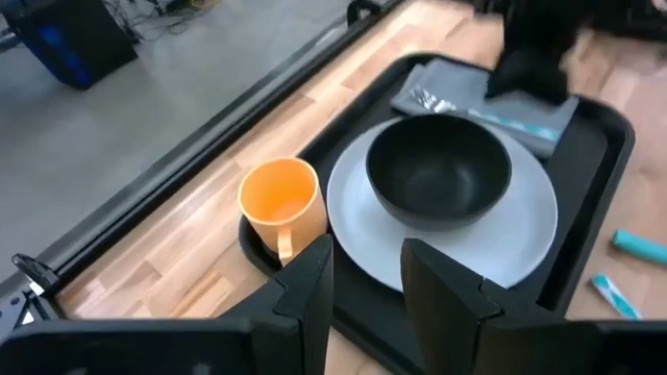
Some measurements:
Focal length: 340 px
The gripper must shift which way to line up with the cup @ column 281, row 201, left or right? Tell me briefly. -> Left, as far as I can tell.
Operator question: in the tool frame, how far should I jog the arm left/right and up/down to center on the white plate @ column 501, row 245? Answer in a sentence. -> It's 17.2cm to the right and 12.8cm down.
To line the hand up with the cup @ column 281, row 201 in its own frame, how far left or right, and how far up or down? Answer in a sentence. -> Move the gripper 7.7cm to the left and 9.6cm down.
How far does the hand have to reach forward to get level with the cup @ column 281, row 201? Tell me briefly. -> Still 28.3cm.
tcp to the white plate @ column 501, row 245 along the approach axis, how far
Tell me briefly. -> About 23.3cm along the axis.
